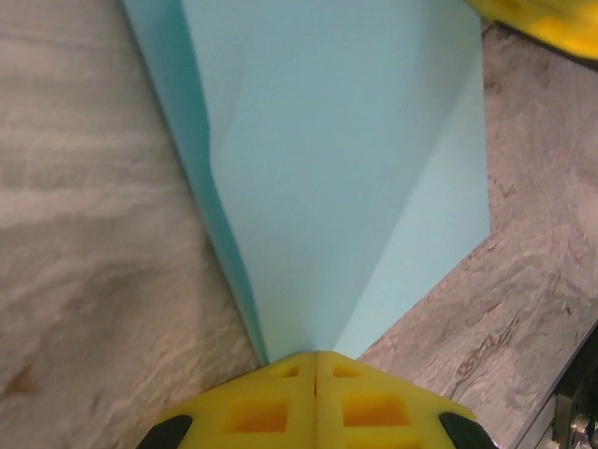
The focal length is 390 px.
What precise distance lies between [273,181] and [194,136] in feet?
0.059

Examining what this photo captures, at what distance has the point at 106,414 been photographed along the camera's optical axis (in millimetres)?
65

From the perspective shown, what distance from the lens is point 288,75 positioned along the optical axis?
0.243 ft

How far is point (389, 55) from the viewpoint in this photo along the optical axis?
0.090 meters

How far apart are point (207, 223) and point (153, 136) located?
17 millimetres

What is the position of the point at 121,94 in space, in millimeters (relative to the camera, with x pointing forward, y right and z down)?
(57, -26, -19)

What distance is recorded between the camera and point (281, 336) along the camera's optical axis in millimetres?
86

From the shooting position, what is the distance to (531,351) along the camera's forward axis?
200mm

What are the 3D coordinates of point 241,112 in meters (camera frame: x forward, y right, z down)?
(0.069, -0.010, -0.020)

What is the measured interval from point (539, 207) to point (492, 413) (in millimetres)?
99

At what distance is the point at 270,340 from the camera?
0.084 m

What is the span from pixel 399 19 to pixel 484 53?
0.042 m

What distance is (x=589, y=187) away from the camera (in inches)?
8.13

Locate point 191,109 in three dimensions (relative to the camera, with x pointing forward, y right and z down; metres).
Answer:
(0.064, -0.017, -0.019)

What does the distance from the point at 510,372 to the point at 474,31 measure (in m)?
0.157

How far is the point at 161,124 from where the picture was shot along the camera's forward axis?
6.2 centimetres

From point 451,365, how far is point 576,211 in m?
0.122

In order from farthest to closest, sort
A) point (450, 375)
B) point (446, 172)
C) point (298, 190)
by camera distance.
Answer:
point (450, 375) → point (446, 172) → point (298, 190)

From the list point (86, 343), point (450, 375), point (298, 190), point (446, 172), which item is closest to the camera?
point (86, 343)

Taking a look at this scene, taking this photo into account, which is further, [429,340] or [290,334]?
[429,340]

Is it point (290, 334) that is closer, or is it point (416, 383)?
point (290, 334)

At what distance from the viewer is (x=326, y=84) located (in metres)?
0.080
